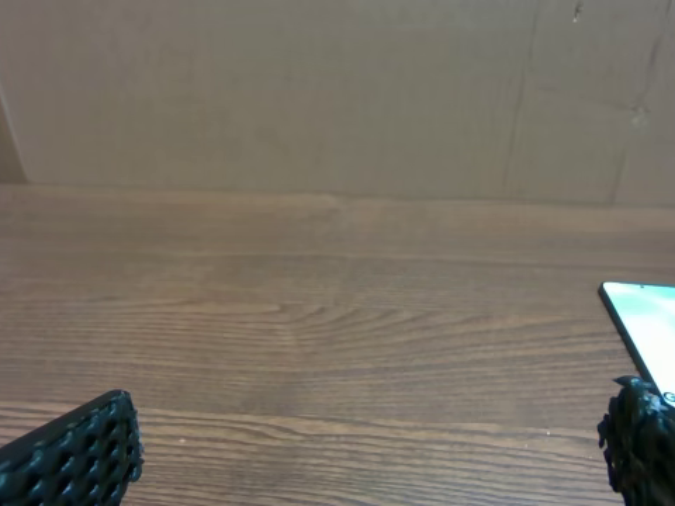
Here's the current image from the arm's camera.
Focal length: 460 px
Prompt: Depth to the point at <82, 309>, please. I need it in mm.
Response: about 411 mm

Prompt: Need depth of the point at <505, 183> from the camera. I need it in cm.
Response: about 59 cm

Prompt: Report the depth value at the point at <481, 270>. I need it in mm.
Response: about 454 mm

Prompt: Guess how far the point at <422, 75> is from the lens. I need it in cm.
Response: about 54 cm

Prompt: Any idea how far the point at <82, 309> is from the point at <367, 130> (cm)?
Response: about 37 cm

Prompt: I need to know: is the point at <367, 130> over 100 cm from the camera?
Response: no

